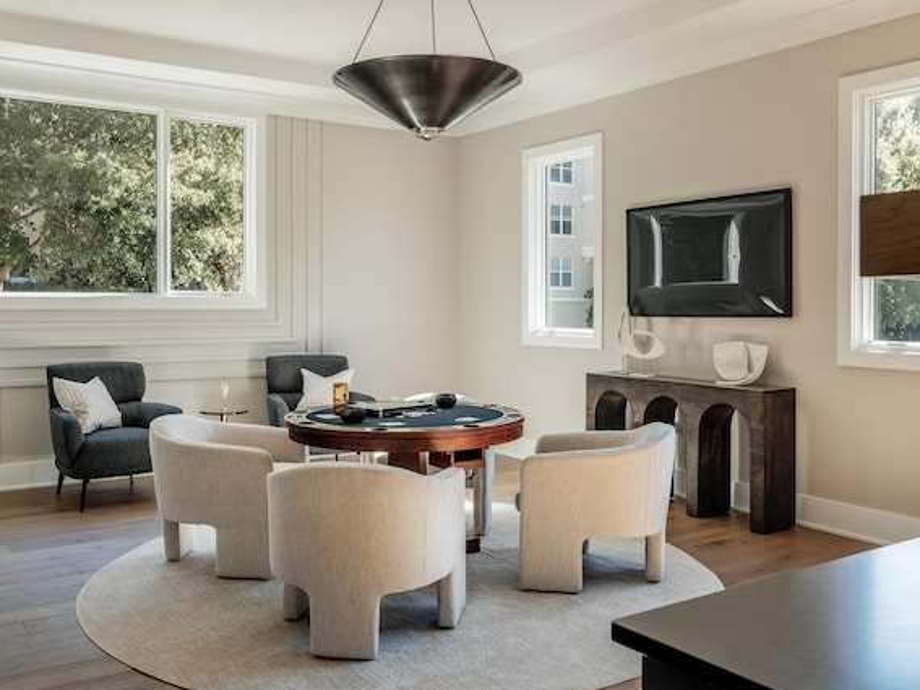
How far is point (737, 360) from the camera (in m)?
4.984
